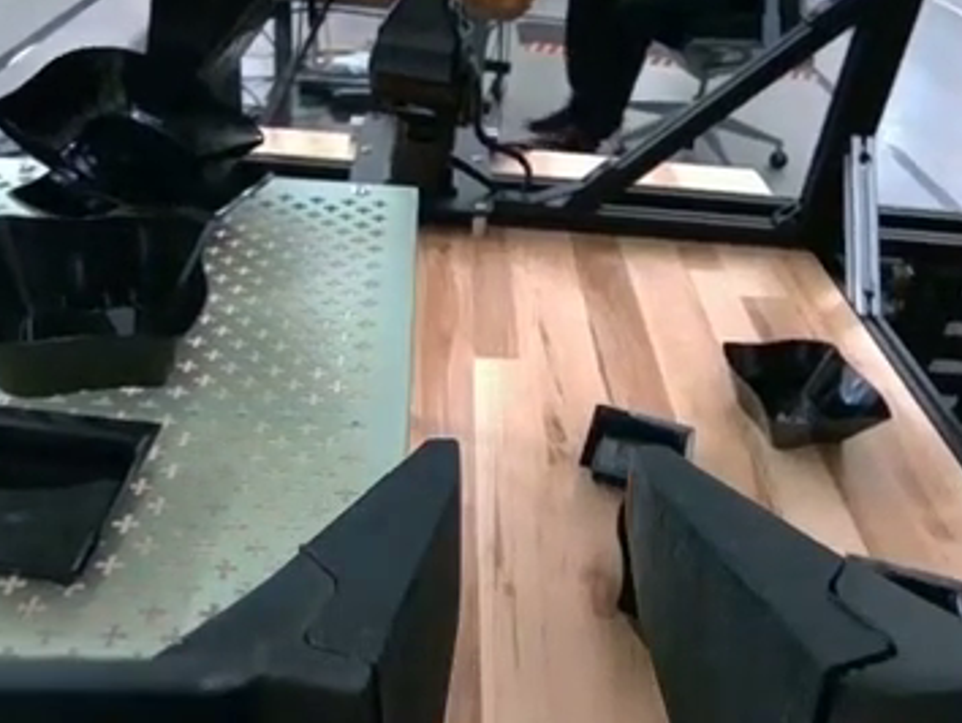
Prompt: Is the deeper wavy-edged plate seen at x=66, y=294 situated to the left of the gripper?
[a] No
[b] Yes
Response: b

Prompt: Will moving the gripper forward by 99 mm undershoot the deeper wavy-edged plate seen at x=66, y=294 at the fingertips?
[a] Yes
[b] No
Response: a

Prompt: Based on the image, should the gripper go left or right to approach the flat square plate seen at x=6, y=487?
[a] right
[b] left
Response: b

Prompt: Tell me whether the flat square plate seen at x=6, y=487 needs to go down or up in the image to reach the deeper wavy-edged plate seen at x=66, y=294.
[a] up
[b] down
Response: a

